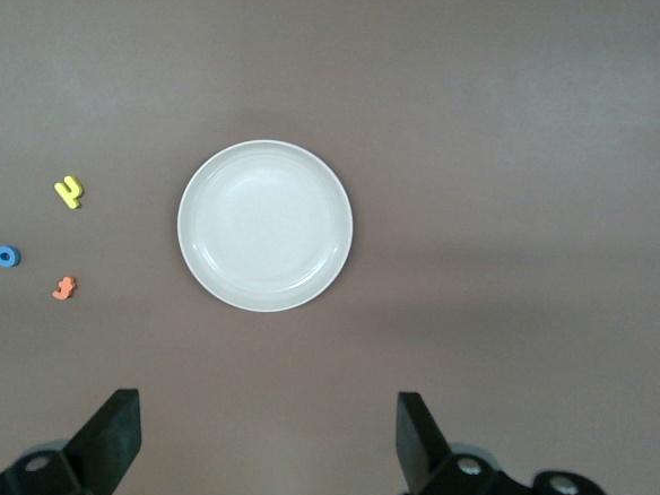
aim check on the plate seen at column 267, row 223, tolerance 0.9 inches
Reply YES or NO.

NO

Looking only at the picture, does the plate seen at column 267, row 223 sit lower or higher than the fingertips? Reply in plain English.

The plate seen at column 267, row 223 is higher in the picture.

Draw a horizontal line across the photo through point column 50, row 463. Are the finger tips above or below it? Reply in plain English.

In the photo, the finger tips are above point column 50, row 463.

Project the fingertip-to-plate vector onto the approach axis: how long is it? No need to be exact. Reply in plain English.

Ignoring sideways offset, the plate is ahead of the fingertips along the gripper's axis by 14 inches.

